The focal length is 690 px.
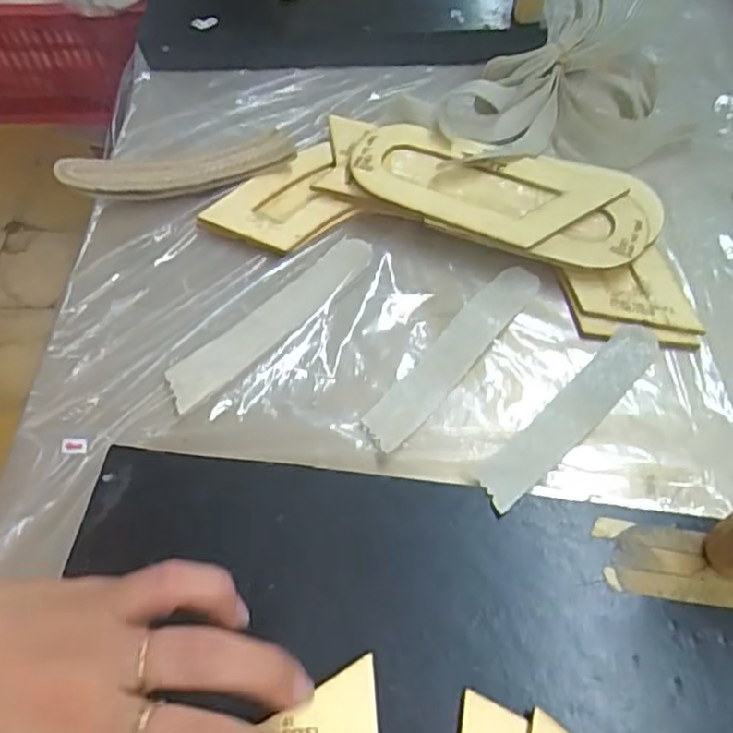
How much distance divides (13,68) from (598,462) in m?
0.968

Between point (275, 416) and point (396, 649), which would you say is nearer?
point (396, 649)

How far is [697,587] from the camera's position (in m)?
0.290

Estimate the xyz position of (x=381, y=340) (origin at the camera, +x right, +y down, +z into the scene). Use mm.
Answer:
(8, -14, 382)

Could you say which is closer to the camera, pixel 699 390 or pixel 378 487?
pixel 378 487

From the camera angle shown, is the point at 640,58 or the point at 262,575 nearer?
the point at 262,575

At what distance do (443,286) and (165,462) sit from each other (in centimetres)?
18.5

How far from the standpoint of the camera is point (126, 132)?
0.481 metres

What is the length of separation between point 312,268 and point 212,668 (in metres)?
0.248

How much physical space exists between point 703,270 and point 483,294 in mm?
141

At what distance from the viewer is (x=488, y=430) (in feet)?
1.146

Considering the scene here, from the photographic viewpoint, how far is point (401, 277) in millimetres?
406

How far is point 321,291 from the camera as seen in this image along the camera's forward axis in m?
0.397

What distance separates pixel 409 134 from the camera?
43.4 cm

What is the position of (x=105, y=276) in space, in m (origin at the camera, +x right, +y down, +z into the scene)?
(-0.154, -0.053, 0.409)

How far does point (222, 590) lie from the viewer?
235 mm

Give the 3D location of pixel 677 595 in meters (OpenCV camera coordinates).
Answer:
(0.129, 0.095, 0.288)

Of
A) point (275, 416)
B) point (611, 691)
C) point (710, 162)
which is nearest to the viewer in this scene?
point (611, 691)

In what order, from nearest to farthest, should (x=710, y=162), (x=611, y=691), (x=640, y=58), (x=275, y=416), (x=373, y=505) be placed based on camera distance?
(x=611, y=691), (x=373, y=505), (x=275, y=416), (x=710, y=162), (x=640, y=58)

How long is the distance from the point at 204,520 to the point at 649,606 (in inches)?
7.60

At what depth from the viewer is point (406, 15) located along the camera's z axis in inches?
20.86

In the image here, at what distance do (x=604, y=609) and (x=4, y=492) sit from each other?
282 millimetres

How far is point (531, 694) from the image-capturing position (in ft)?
0.882
